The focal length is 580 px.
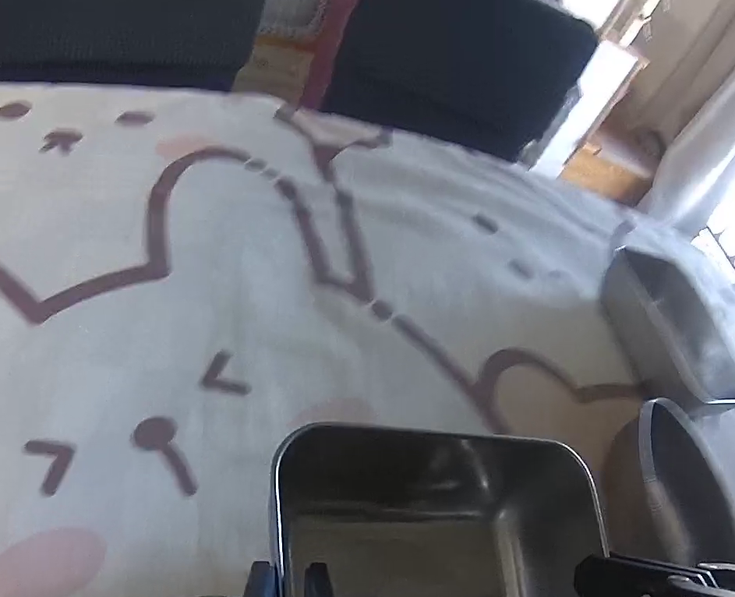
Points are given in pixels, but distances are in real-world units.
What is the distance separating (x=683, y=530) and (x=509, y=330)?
0.547 feet

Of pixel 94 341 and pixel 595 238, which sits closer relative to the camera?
pixel 94 341

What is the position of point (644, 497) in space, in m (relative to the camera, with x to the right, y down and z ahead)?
(0.145, 0.093, 0.263)

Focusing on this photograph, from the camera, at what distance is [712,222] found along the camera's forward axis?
264.0 cm

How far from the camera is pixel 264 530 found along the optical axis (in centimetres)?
21.7

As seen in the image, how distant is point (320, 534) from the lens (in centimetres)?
19.8

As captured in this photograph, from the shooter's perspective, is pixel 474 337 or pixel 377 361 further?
pixel 474 337

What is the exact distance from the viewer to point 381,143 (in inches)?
17.89

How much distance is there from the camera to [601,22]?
6.337 feet

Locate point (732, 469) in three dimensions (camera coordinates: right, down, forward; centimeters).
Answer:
(29.6, 11.4, 38.5)

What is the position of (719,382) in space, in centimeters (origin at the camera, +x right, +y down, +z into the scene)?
(28.7, 4.9, 40.7)

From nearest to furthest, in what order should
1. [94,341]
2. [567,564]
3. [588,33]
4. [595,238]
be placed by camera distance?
[567,564]
[94,341]
[595,238]
[588,33]

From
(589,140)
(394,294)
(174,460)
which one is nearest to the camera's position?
(174,460)

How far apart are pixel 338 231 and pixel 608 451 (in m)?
0.212

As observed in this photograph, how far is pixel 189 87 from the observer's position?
2.574 ft

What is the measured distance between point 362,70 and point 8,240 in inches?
29.44

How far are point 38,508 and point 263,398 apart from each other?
0.112 meters

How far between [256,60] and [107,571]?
194.3 cm

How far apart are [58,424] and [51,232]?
118 millimetres

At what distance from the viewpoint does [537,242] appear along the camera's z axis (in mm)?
453

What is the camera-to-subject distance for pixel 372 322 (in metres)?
0.319

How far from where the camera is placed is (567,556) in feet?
0.642

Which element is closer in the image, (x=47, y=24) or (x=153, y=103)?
(x=153, y=103)
